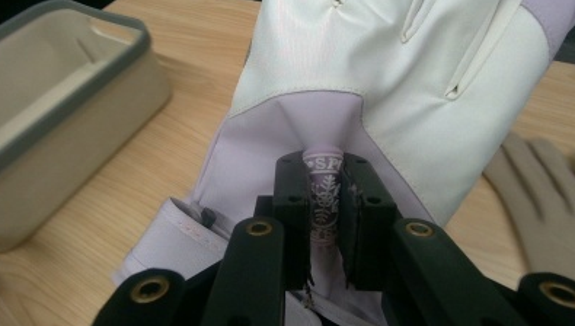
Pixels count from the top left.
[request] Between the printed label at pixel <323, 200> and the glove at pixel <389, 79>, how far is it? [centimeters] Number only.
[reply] 4.2
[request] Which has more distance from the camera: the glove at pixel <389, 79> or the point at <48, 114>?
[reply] point at <48, 114>
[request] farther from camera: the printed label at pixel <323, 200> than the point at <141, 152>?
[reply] no
